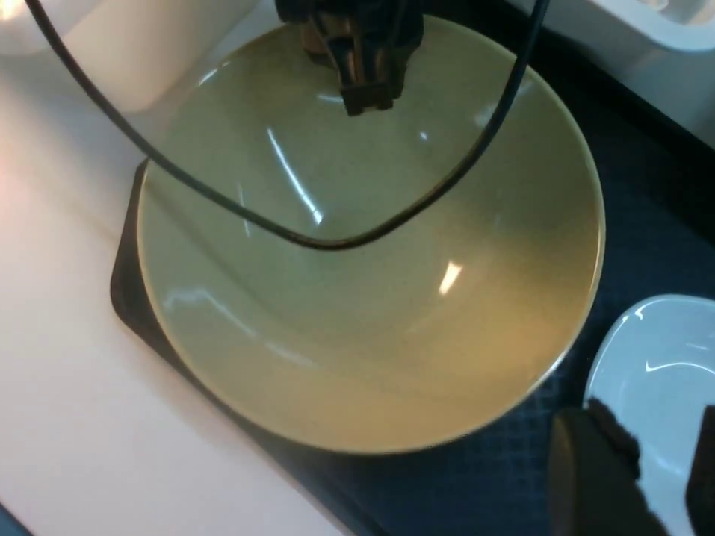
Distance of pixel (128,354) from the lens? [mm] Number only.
405

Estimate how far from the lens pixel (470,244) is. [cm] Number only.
38.3

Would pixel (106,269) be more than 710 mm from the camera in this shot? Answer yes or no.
No.

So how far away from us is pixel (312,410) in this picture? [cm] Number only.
32.7

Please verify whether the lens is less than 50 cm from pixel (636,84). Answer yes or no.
Yes.

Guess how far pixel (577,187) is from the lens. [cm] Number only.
32.5

